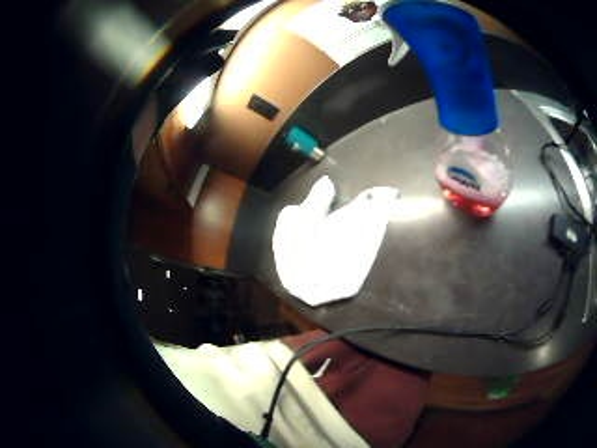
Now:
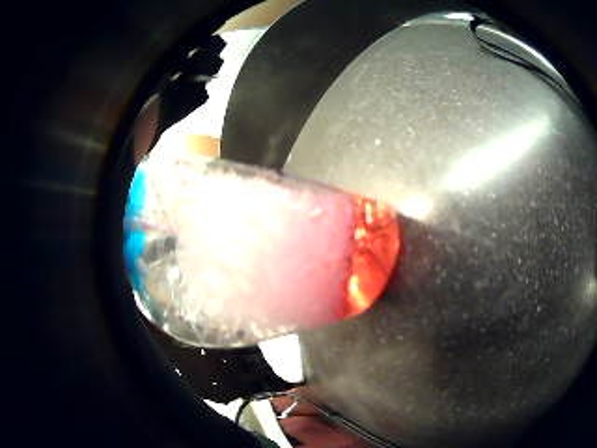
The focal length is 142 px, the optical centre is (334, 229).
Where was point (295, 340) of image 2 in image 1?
[373, 256]
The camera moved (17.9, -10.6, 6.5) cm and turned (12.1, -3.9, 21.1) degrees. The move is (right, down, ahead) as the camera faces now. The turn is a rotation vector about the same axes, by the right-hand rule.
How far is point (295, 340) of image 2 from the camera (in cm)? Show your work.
Same point in image 1: (373, 256)
Lens distortion: too large to triangulate
Estimated depth ≈ 18.2 cm
